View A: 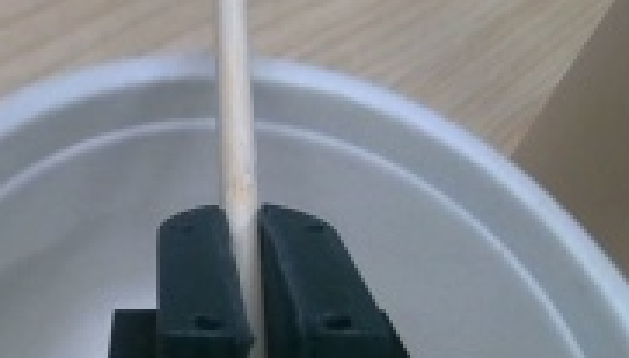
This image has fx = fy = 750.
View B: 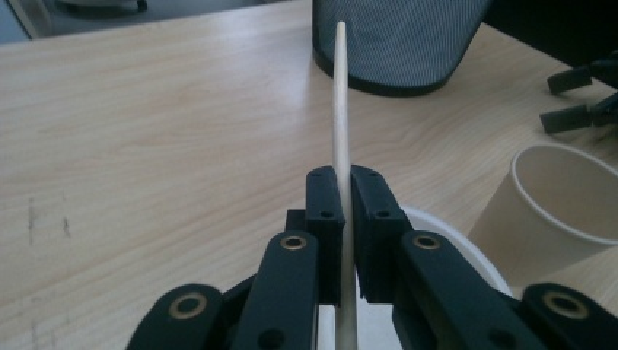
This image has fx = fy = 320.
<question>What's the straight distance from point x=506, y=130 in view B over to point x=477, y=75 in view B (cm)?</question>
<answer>Measured in 3D, the distance from point x=506, y=130 in view B to point x=477, y=75 in view B is 11.3 cm.</answer>
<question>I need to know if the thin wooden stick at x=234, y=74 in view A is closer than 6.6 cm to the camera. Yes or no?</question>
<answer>No</answer>
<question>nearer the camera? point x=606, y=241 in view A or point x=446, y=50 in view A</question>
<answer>In the comparison between point x=606, y=241 in view A and point x=446, y=50 in view A, the closer to the camera is point x=606, y=241 in view A.</answer>
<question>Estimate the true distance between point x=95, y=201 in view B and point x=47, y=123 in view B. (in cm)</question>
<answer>The vector from point x=95, y=201 in view B to point x=47, y=123 in view B has a length of 11.6 cm.</answer>
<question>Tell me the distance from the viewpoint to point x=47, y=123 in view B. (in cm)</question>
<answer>Relative to the camera, point x=47, y=123 in view B sits at a depth of 29.0 cm.</answer>
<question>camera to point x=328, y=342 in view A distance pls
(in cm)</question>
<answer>The picture puts point x=328, y=342 in view A at a depth of 7.7 cm.</answer>
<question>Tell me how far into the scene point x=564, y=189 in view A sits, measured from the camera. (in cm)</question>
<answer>The camera sees point x=564, y=189 in view A at a depth of 17.3 cm.</answer>
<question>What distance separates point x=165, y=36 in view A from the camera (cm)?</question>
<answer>The z-distance from the camera to point x=165, y=36 in view A is 19.8 cm.</answer>
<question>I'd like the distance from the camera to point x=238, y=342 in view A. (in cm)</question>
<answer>The estimated depth of point x=238, y=342 in view A from the camera is 7.7 cm.</answer>
